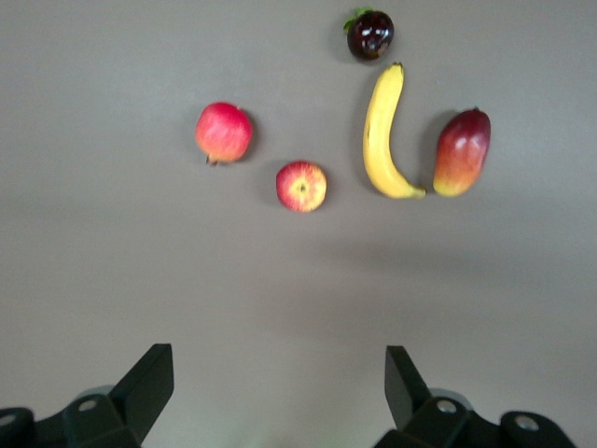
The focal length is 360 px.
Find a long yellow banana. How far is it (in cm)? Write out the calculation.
Pixel: (386, 177)
Edges: (377, 81), (398, 197)
Size in the image = √((398 − 377)² + (197 − 81)²) = 118 px
Physical size ≈ 16.5 cm
Distance from the camera = focal length × physical size ÷ size in the image = 360 × 16.5 ÷ 118 = 50.3 cm
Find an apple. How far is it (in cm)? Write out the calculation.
Pixel: (301, 182)
Edges: (301, 161), (301, 212)
Size in the image = 212 − 161 = 51 px
Physical size ≈ 7.0 cm
Distance from the camera = focal length × physical size ÷ size in the image = 360 × 7.0 ÷ 51 = 49.4 cm
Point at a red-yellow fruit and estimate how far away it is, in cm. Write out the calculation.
Pixel: (463, 144)
Edges: (450, 196), (472, 109)
Size in the image = √((472 − 450)² + (196 − 109)²) = 90 px
Physical size ≈ 12.0 cm
Distance from the camera = focal length × physical size ÷ size in the image = 360 × 12.0 ÷ 90 = 48.0 cm
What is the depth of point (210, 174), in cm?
55.6
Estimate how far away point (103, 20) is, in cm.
50.8
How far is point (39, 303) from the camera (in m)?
0.615
